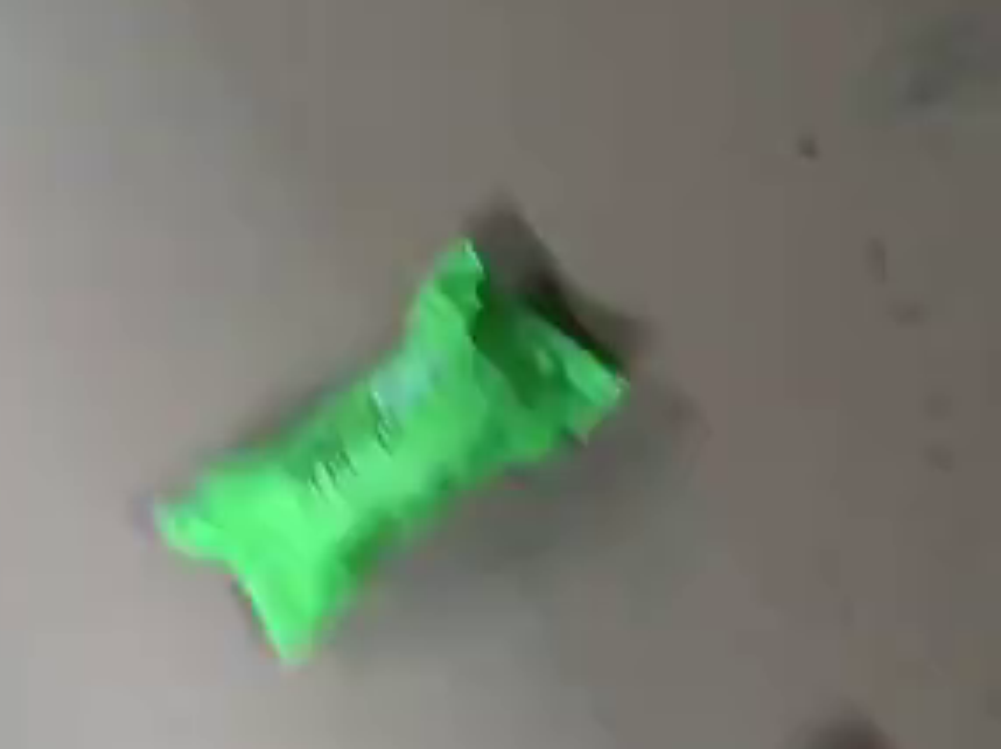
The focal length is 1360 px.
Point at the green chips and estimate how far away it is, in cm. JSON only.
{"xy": [390, 442], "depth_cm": 35.2}
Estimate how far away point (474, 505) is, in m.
0.399
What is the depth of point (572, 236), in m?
0.385
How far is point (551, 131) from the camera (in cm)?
38.1
